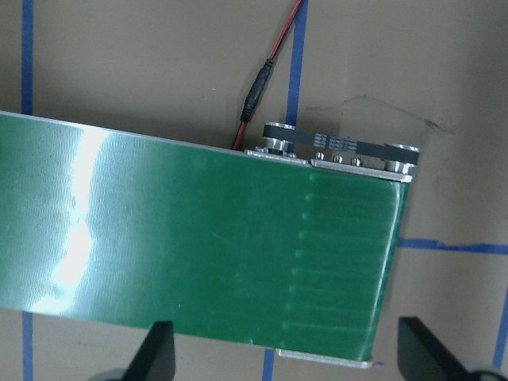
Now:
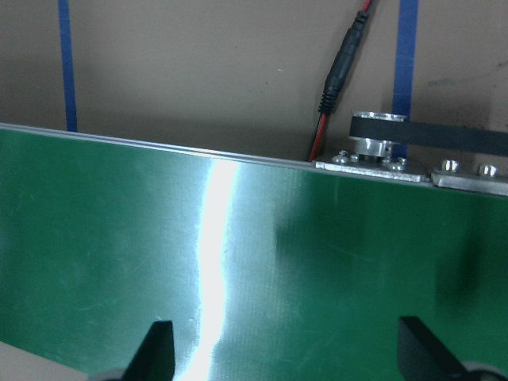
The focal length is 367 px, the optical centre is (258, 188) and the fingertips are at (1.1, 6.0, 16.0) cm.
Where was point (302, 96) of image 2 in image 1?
[228, 108]
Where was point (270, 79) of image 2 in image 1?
[206, 94]
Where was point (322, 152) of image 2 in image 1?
[241, 146]
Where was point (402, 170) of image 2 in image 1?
[295, 157]
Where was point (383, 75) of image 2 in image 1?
[281, 100]
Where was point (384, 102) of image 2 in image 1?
[281, 117]
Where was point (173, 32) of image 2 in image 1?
[129, 50]
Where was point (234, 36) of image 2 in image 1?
[180, 61]
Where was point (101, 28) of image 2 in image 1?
[64, 37]
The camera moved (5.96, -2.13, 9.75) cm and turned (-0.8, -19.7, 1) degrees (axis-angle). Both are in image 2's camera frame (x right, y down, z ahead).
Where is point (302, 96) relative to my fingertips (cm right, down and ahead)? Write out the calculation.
Match in image 1: (228, 108)
Lens distortion: small
Without the rotation = (228, 108) rotated by (0.8, 19.7, -1) degrees = (355, 99)
Shift in x = 355 − 302 = 53 px
Pixels from centre = 355 − 258 = 97 px
Depth = (focal length × move right − pixels from centre × move ahead) ÷ shift = (367 × 5.96 − 97 × 9.75) ÷ 53 = (2187.32 − 945.75) ÷ 53 = 1241.57 ÷ 53 = 23.4 cm
Right of the camera = (x − centre x) × depth ÷ focal length = (302 − 258) × 23.4 ÷ 367 = 2.8 cm
Down from the camera = (y − centre y) × depth ÷ focal length = (96 − 188) × 23.4 ÷ 367 = -5.9 cm
Offset = (right, down, depth) − fingertips = (2.8, -5.9, 23.4) − (1.1, 6.0, 16.0) = (1.7, -11.9, 7.4) cm
Would closing now pinch that exact spot? no
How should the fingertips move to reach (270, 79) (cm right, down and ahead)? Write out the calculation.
Match in image 1: (206, 94)
Lens distortion: small
Without the rotation = (206, 94) rotated by (0.8, 19.7, -1) degrees = (332, 87)
Shift in x = 332 − 270 = 62 px
Pixels from centre = 332 − 258 = 74 px
Depth = (focal length × move right − pixels from centre × move ahead) ÷ shift = (367 × 5.96 − 74 × 9.75) ÷ 62 = (2187.32 − 721.5) ÷ 62 = 1465.82 ÷ 62 = 23.6 cm
Right of the camera = (x − centre x) × depth ÷ focal length = (270 − 258) × 23.6 ÷ 367 = 0.8 cm
Down from the camera = (y − centre y) × depth ÷ focal length = (79 − 188) × 23.6 ÷ 367 = -7.0 cm
Offset = (right, down, depth) − fingertips = (0.8, -7.0, 23.6) − (1.1, 6.0, 16.0) = (-0.3, -13.0, 7.6) cm
Would closing now pinch that exact spot? no
